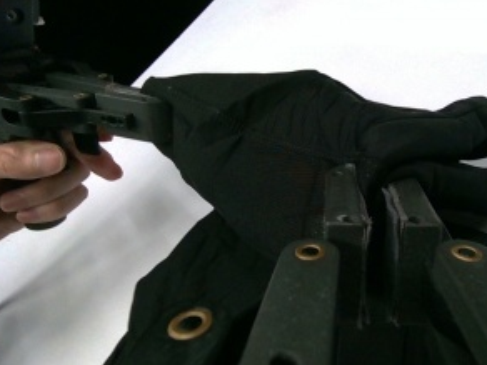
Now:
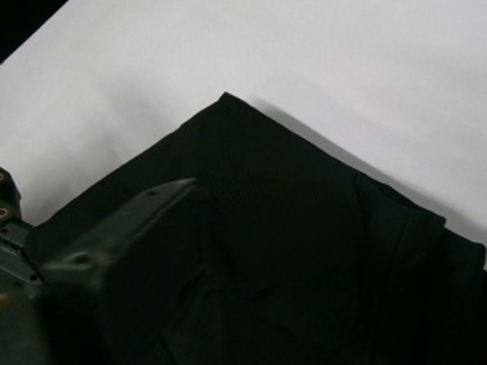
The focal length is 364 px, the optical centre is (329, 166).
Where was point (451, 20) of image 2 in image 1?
[433, 94]
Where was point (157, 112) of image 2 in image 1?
hidden
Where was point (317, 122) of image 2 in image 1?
hidden
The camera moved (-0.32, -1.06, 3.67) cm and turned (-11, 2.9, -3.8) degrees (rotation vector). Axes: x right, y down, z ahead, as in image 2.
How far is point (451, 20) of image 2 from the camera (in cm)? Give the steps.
In image 1: (433, 94)
Lens distortion: small
Without the rotation = (433, 94) rotated by (11, -2.9, 3.8) degrees = (426, 26)
Shift in x = 426 − 451 = -25 px
Pixels from centre = 426 − 329 = 97 px
Depth = (focal length × move right − pixels from centre × move ahead) / shift = (364 × (-0.32) − 97 × 3.67) / (-25) = (-116.48 − 355.99) / (-25) = -472.47 / (-25) = 18.9 cm
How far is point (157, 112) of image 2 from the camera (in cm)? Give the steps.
In image 1: hidden, so can't triangulate
Depth by eye ≈ 26.2 cm
